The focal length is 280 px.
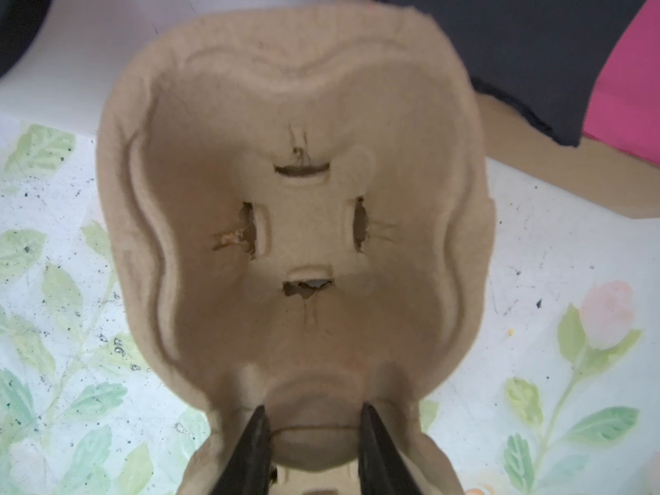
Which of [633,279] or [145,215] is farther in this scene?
[633,279]

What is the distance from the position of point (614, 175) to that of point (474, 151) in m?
0.141

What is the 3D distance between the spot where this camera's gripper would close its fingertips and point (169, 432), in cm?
16.1

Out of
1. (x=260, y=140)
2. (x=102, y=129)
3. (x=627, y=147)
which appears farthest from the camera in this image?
(x=627, y=147)

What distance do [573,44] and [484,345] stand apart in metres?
0.166

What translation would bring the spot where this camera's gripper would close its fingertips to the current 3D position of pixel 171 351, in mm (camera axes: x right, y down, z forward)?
(-43, -26, -14)

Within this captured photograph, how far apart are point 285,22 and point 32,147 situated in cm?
20.3

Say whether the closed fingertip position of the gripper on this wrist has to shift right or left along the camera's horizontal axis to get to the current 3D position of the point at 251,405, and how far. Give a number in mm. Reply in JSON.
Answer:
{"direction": "left", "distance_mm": 20}

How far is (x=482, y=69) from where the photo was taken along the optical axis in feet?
0.459

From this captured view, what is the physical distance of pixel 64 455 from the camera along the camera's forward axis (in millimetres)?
185

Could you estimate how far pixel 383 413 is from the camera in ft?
0.266

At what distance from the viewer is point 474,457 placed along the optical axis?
0.206m

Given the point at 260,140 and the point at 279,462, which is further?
the point at 260,140

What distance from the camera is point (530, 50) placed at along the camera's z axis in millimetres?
146

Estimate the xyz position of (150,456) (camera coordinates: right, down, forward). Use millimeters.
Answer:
(-130, 141, 188)

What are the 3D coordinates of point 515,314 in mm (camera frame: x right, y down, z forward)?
(128, 44, 198)

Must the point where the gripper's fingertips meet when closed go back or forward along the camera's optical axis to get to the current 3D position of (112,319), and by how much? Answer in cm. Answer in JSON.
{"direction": "forward", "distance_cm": 8.6}

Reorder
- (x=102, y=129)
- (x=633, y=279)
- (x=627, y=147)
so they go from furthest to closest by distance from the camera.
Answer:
(x=633, y=279), (x=627, y=147), (x=102, y=129)

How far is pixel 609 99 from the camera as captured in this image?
0.542ft

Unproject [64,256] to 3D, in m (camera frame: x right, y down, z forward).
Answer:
(-0.176, 0.006, 0.174)

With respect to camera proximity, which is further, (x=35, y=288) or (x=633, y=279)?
(x=633, y=279)

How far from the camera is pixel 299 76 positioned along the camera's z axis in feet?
0.246

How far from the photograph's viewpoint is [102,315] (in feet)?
0.585

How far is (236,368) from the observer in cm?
8.7

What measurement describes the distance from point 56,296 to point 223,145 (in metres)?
0.181

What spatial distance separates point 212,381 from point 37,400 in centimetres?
20.6

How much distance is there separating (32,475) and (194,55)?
296mm
